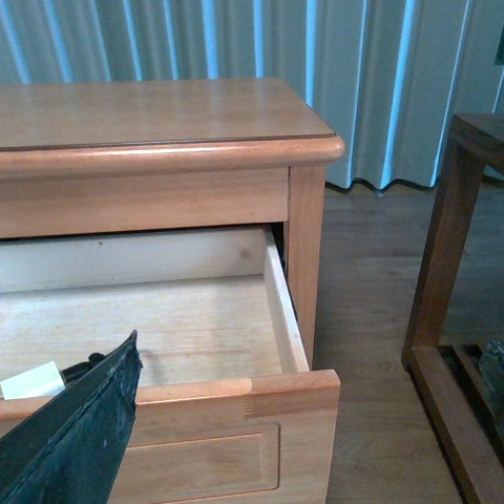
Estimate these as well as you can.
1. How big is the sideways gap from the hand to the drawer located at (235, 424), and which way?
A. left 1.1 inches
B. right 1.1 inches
A. left 1.1 inches
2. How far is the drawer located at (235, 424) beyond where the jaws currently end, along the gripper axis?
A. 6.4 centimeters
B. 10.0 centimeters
B. 10.0 centimeters
